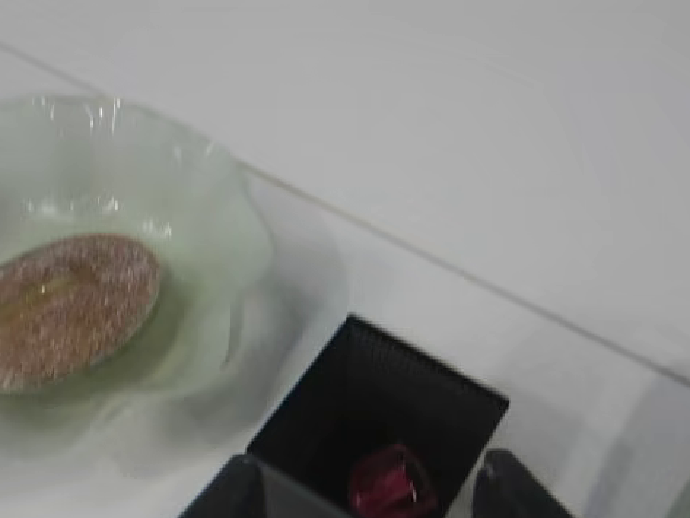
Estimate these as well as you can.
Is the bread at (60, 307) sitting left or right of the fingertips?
Left, no doubt.
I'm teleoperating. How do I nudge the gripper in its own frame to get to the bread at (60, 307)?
Move the gripper 0.135 m left, 0.056 m down and 0.205 m forward.
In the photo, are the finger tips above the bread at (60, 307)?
No.
